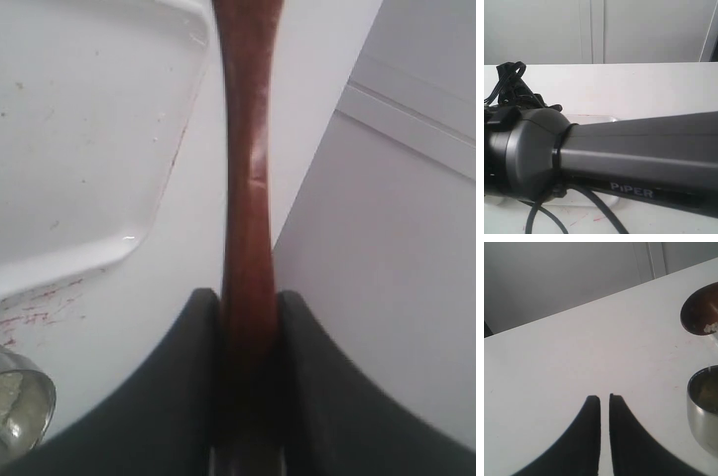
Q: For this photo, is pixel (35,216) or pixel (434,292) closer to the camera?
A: pixel (35,216)
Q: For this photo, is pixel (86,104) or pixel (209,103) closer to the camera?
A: pixel (86,104)
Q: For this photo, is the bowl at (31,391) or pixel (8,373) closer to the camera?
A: pixel (8,373)
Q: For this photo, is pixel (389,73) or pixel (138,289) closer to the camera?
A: pixel (138,289)
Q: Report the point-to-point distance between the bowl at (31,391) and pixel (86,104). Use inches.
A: roughly 7.0in
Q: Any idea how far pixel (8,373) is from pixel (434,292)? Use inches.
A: roughly 31.5in
